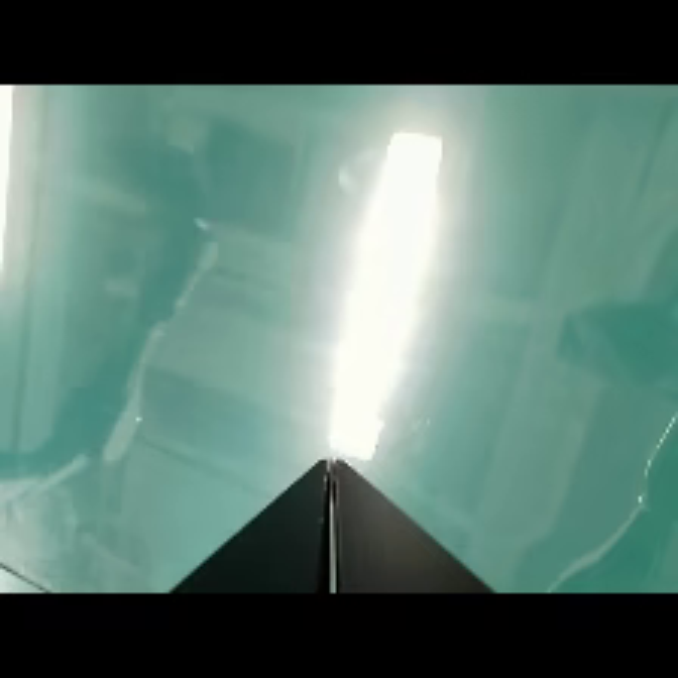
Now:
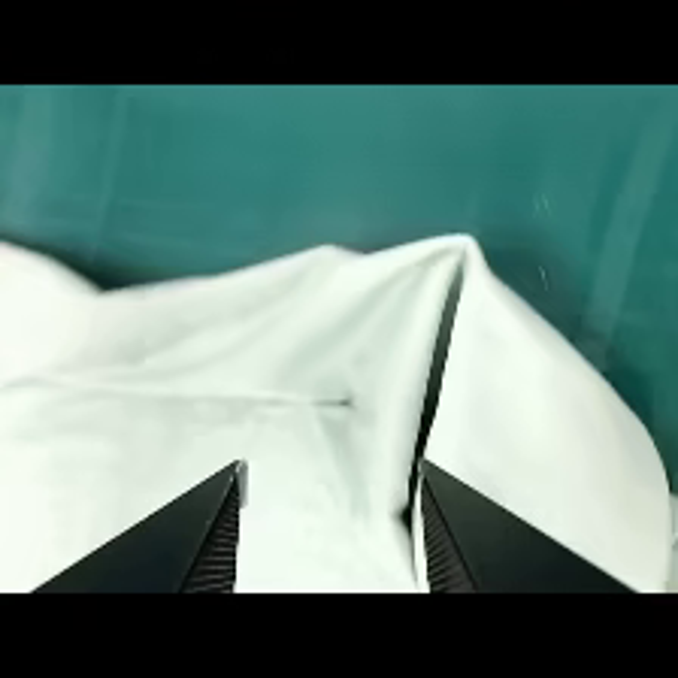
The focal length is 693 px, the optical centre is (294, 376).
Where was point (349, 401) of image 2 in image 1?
out of view
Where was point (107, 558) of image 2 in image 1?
on the gripper
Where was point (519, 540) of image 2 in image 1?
on the gripper
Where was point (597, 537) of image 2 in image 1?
out of view
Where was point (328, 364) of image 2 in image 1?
out of view
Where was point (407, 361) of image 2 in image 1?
out of view
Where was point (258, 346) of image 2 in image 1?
out of view
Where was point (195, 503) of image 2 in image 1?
on the gripper
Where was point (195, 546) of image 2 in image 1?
on the gripper
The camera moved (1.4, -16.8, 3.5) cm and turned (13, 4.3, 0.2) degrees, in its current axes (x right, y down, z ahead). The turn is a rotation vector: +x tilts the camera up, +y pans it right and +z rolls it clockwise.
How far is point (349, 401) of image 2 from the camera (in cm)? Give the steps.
Match in image 1: out of view, so can't triangulate
Estimated depth ≈ 30.8 cm
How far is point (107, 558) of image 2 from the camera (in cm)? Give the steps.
Match in image 1: it moves with the camera, so can't triangulate
Estimated depth ≈ 11.3 cm
